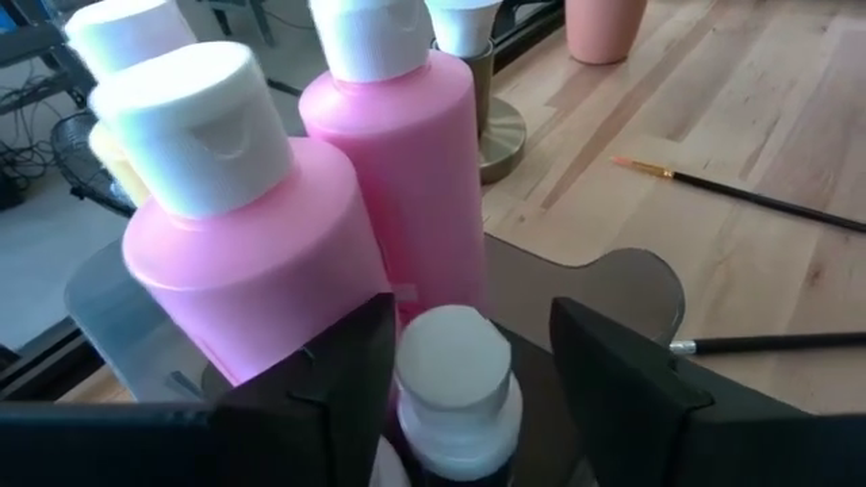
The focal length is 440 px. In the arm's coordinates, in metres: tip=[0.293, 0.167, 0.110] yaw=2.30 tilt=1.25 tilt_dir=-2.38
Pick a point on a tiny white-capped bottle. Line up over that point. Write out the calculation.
Tiny white-capped bottle: at (459, 386)
Spot straight below the gripper: (476, 323)
Gap right in the image ≈ -0.004 m
Gap up in the image ≈ -0.021 m
Image right, in the arm's axes = (cos(yaw), sin(yaw)) = (cos(2.30), sin(2.30)) = (-0.666, 0.746)
Image up, in the arm's axes = (-sin(yaw), cos(yaw)) = (-0.746, -0.666)
Move = gap right × image right + gap up × image up = -0.004 × (-0.666, 0.746) + (-0.021) × (-0.746, -0.666) = (0.018, 0.011) m
New position = tip + move = (0.293, 0.167) + (0.018, 0.011) = (0.311, 0.178) m
Distance to move = √(0.018² + 0.011²) = 0.021 m
Already lined up (within 0.02 m)? 0.021 ≥ 0.02, so no
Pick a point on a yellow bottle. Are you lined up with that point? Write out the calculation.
Yellow bottle: at (115, 168)
Spot straight below the gripper: (476, 323)
Gap right in the image ≈ -0.095 m
Gap up in the image ≈ 0.032 m
Image right, in the arm's axes = (cos(yaw), sin(yaw)) = (cos(2.30), sin(2.30)) = (-0.666, 0.746)
Image up, in the arm's axes = (-sin(yaw), cos(yaw)) = (-0.746, -0.666)
Move = gap right × image right + gap up × image up = -0.095 × (-0.666, 0.746) + 0.032 × (-0.746, -0.666) = (0.039, -0.092) m
New position = tip + move = (0.293, 0.167) + (0.039, -0.092) = (0.332, 0.075) m
Distance to move = √(0.039² + (-0.092)²) = 0.100 m
Lined up (within 0.02 m)? 0.100 ≥ 0.02, so no
